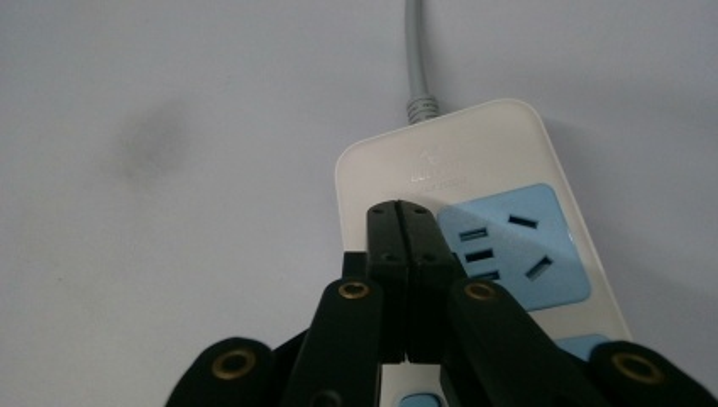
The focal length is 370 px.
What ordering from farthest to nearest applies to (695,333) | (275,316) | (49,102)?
1. (49,102)
2. (275,316)
3. (695,333)

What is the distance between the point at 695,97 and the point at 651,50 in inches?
0.96

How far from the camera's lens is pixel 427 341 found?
7.6 cm

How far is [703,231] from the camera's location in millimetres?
114

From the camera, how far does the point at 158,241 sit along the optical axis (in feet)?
0.597

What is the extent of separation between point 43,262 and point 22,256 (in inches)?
0.78

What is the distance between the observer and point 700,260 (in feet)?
0.368

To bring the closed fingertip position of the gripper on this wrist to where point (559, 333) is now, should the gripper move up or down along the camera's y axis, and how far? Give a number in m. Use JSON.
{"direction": "down", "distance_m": 0.027}

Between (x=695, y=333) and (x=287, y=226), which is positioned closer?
(x=695, y=333)

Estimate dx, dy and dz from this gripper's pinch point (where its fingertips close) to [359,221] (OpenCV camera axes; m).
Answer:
(-0.008, -0.001, 0.010)

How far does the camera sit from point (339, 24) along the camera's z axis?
0.193m

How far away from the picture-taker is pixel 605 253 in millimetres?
121

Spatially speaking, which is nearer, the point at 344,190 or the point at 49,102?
the point at 344,190

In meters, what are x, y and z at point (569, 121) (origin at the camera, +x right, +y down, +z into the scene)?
(0.080, -0.031, 0.139)

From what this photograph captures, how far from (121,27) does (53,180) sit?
4.73 inches

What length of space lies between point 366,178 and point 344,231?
0.020 metres

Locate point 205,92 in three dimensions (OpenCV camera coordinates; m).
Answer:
(-0.087, -0.063, 0.210)

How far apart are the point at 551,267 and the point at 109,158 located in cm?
23.7

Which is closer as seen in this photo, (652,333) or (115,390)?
(652,333)

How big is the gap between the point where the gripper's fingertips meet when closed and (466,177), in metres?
0.030

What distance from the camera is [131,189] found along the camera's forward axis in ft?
0.663

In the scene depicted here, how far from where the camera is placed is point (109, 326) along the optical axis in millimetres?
174

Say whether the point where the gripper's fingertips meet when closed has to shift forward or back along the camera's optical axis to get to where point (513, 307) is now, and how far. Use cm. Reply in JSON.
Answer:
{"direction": "back", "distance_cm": 4.7}

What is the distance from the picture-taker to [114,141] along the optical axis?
22.2 centimetres

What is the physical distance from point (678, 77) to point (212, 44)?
0.753 ft

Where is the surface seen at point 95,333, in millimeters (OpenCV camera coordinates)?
(-127, 63, 176)

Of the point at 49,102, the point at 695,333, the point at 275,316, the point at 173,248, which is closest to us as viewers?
the point at 695,333
